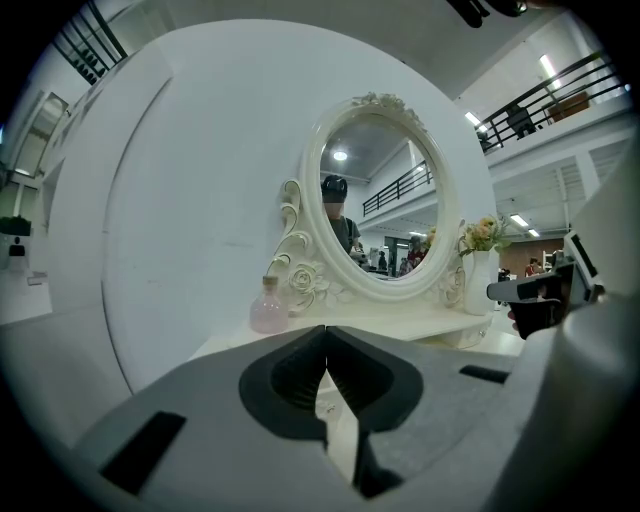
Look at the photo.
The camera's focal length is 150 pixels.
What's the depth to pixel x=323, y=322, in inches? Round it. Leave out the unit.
13
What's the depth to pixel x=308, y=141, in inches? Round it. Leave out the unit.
13
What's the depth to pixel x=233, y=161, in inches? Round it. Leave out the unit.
14
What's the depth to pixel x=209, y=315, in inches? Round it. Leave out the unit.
13
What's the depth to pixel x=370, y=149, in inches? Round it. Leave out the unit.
16
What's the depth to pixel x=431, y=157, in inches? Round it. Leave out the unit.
17
